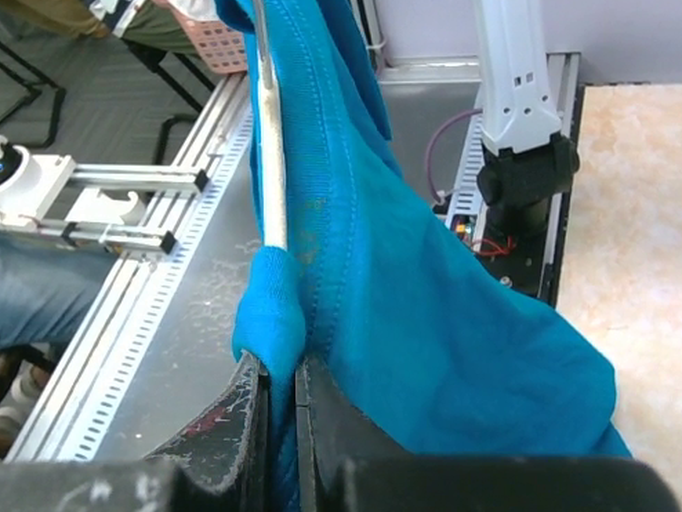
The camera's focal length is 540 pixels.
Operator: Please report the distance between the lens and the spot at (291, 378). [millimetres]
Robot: Roughly 114 millimetres.
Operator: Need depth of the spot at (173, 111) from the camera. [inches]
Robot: I'd say 93.8 inches.
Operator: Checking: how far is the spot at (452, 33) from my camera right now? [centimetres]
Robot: It's roughly 83.2 centimetres from the lens.
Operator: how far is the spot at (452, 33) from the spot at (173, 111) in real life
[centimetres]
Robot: About 182.7 centimetres apart.
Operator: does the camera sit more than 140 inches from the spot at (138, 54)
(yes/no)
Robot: No.
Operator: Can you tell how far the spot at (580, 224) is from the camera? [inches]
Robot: 25.5 inches, roughly.
